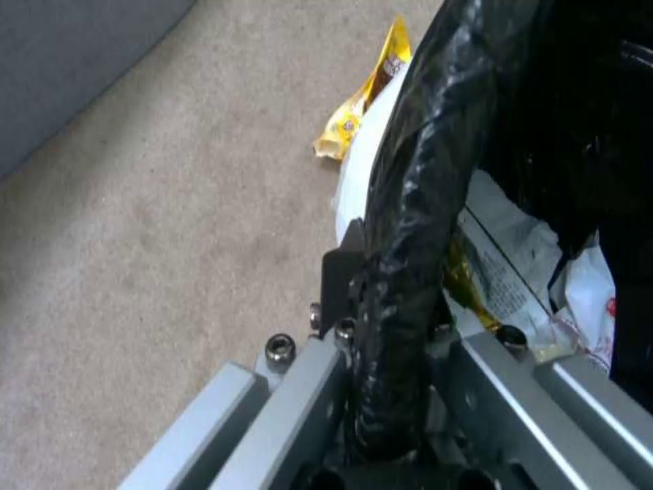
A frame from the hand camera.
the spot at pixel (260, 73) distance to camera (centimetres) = 52.9
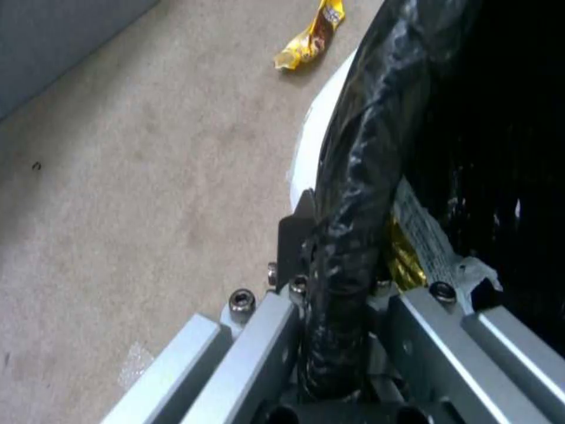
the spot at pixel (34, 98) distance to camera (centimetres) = 60.1
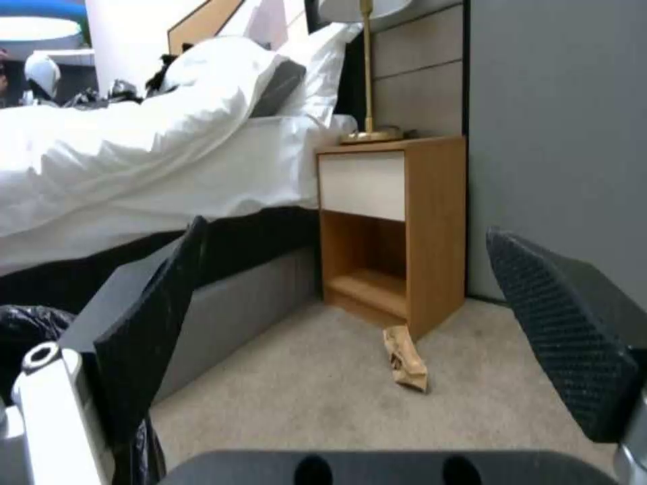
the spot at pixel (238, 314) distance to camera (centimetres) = 98.5
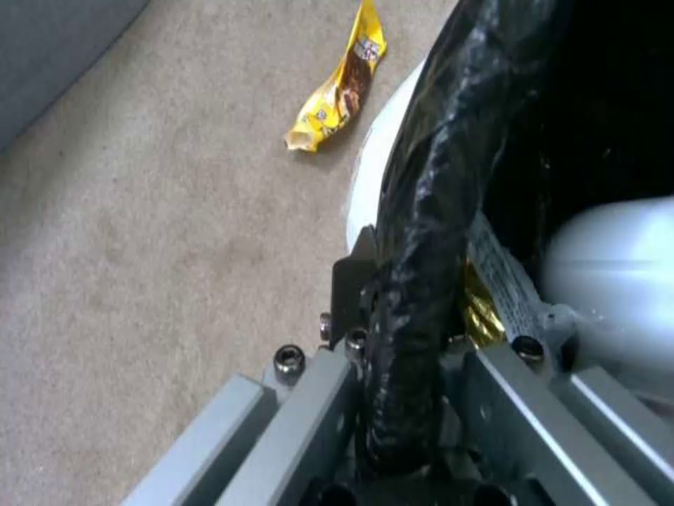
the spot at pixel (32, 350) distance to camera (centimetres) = 42.5
